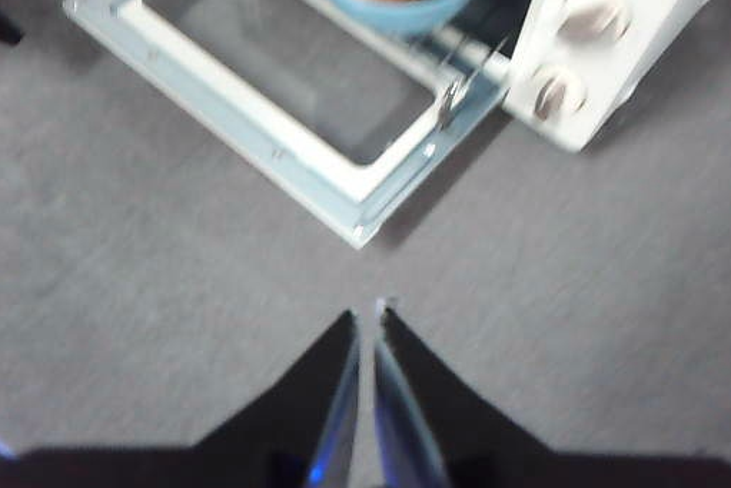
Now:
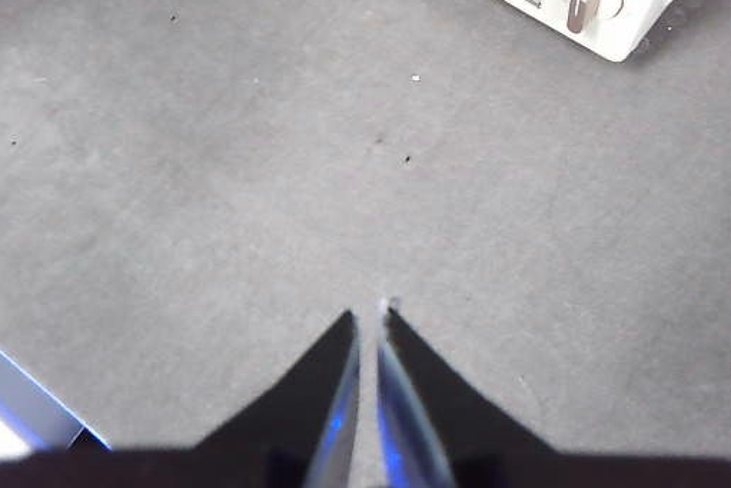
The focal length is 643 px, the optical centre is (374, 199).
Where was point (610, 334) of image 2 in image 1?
[561, 405]
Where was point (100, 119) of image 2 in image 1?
[71, 163]
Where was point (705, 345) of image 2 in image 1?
[648, 419]
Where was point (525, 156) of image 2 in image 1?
[488, 229]
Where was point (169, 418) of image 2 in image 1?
hidden
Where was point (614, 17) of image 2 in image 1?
[577, 110]
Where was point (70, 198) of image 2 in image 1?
[33, 241]
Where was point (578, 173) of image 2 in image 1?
[536, 249]
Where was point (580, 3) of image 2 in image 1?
[547, 95]
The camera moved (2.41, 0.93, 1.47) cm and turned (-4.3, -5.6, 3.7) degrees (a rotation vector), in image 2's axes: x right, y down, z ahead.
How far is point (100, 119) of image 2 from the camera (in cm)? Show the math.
In image 1: (71, 163)
Lens distortion: small
With the camera's turn undone = (71, 163) rotated by (4.3, 5.6, -3.7) degrees = (140, 134)
Shift in x = 140 − 100 = 40 px
Pixels from centre = 140 − 374 = -234 px
Depth = (focal length × move right − pixels from centre × move ahead) ÷ shift = (643 × 2.41 − (-234) × 1.47) ÷ 40 = (1549.63 − (-343.98)) ÷ 40 = 1893.61 ÷ 40 = 47.3 cm
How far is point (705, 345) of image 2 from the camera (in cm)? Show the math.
In image 1: (648, 419)
Lens distortion: small
With the camera's turn undone = (648, 419) rotated by (4.3, 5.6, -3.7) degrees = (731, 355)
Shift in x = 731 − 705 = 26 px
Pixels from centre = 731 − 374 = 357 px
Depth = (focal length × move right − pixels from centre × move ahead) ÷ shift = (643 × 2.41 − 357 × 1.47) ÷ 26 = (1549.63 − 524.79) ÷ 26 = 1024.84 ÷ 26 = 39.4 cm
